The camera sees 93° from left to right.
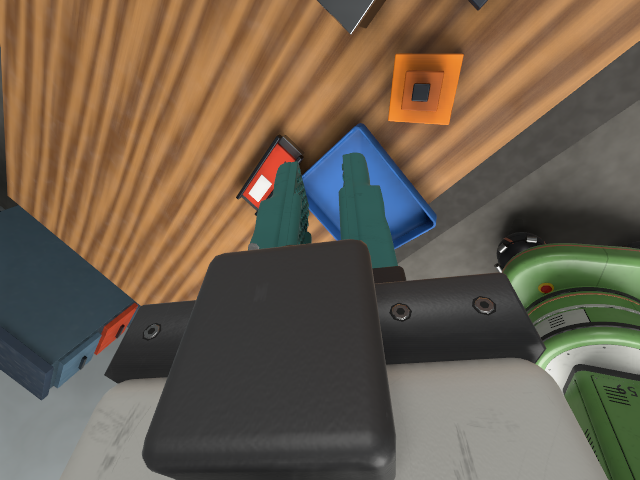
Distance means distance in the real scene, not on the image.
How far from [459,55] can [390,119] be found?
0.385 feet

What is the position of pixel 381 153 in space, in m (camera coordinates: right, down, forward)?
(0.101, -0.143, 0.501)

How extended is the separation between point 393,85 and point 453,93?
85mm

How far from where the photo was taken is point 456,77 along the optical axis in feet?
1.364

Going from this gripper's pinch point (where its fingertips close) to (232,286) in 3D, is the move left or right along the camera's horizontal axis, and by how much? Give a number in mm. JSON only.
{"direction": "left", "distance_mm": 18}

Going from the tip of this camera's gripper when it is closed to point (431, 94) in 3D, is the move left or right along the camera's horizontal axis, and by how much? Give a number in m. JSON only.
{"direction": "right", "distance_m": 0.151}

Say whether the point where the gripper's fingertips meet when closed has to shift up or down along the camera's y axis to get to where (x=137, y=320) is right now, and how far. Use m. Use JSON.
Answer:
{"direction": "down", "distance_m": 0.051}

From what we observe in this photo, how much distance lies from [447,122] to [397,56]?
11.8cm

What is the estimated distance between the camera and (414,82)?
419 mm

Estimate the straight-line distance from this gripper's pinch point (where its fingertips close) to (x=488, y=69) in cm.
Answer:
41.1

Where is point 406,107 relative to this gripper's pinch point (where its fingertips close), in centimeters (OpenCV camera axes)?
(12.2, -16.1, 28.2)

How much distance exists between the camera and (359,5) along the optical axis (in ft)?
1.202

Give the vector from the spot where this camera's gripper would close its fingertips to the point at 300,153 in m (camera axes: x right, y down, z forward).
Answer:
(-0.039, -0.133, 0.415)

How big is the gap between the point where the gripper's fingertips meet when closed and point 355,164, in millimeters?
25

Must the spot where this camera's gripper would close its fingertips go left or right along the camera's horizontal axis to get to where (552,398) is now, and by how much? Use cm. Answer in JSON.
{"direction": "right", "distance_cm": 3.7}

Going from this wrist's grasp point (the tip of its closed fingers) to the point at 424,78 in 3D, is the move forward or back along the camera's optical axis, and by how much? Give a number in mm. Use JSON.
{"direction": "forward", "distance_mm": 257}

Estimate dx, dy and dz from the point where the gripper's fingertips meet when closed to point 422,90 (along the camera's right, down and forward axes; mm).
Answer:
(135, -171, 253)

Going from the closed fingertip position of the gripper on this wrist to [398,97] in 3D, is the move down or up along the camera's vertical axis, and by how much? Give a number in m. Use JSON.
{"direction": "up", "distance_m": 0.183}

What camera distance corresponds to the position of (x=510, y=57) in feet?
1.341

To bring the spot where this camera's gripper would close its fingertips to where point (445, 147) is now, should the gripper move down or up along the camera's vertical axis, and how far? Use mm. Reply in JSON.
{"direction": "up", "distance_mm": 120}
